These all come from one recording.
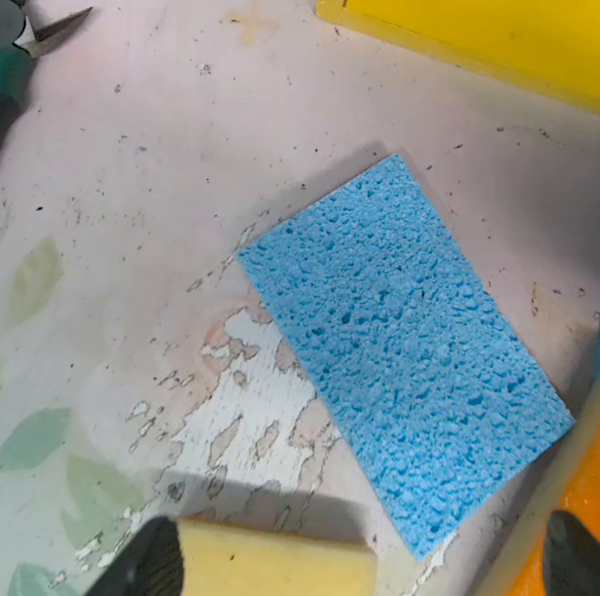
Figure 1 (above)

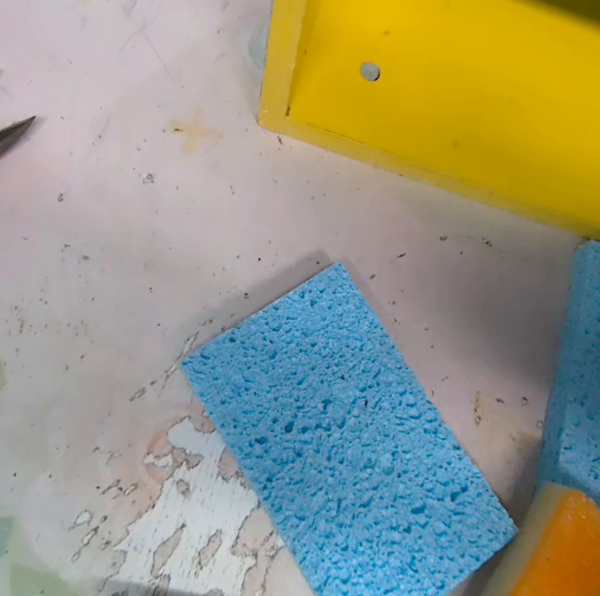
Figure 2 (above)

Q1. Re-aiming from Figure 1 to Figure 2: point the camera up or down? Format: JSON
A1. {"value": "up"}

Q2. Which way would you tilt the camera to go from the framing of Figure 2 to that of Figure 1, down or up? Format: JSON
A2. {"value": "down"}

